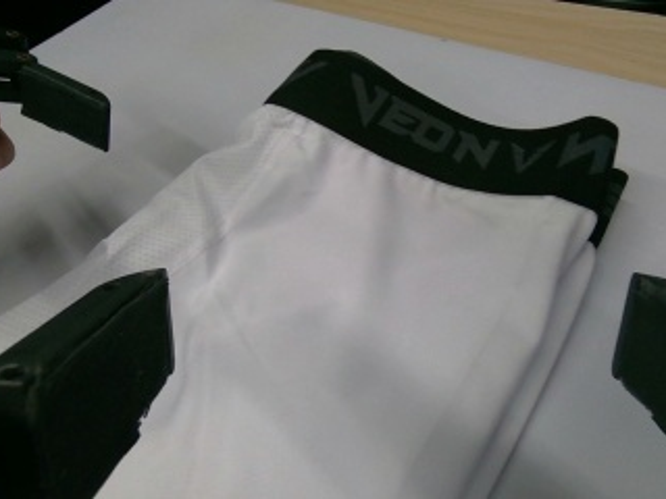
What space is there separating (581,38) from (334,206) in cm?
21.3

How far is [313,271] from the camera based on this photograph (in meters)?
0.188

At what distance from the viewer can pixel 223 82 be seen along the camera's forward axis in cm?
31.6

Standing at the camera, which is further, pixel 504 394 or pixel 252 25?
pixel 252 25

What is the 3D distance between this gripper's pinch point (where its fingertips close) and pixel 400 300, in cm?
5.9

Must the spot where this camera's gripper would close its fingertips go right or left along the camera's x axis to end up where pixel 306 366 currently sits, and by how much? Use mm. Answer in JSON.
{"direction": "left", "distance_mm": 22}

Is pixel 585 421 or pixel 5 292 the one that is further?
pixel 5 292

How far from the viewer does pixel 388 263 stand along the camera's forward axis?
180 millimetres

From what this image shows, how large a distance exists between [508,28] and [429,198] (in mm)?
204

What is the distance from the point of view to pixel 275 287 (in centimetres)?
18.8

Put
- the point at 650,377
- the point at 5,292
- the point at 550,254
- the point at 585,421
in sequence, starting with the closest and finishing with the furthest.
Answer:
1. the point at 650,377
2. the point at 585,421
3. the point at 550,254
4. the point at 5,292

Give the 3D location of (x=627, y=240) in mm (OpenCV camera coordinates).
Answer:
(106, -3, 159)

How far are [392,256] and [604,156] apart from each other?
8.3cm

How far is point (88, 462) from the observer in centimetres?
6.4

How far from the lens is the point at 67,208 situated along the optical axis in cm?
27.0

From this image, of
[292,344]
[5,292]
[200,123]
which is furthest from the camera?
[200,123]

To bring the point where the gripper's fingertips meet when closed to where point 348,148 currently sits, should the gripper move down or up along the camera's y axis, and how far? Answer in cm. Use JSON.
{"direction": "up", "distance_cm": 4.9}

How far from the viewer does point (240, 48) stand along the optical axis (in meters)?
0.343

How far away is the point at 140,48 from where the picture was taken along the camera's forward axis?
1.298ft

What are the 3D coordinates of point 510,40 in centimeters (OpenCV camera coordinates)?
(11.9, -14.0, 29.8)

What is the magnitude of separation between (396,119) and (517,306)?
90mm

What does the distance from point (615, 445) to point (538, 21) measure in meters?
0.283

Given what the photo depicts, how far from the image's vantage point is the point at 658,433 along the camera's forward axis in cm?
12.1

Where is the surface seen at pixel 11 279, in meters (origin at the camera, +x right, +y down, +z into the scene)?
(-0.170, 0.016, 0.243)

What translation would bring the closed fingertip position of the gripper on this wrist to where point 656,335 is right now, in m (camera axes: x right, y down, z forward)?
(0.045, 0.009, -0.035)

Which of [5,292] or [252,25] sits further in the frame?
[252,25]

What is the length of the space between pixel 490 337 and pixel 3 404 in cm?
13.2
